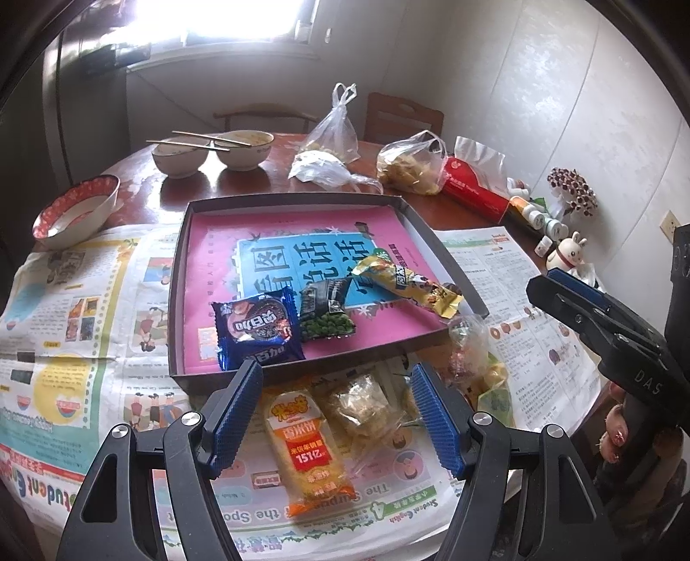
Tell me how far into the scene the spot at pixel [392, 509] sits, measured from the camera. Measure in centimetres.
roughly 15.2 cm
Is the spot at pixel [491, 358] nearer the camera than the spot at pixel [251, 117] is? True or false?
true
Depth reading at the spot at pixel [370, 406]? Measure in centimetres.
roughly 17.7 cm
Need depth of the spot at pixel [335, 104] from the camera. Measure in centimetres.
roughly 43.7 cm
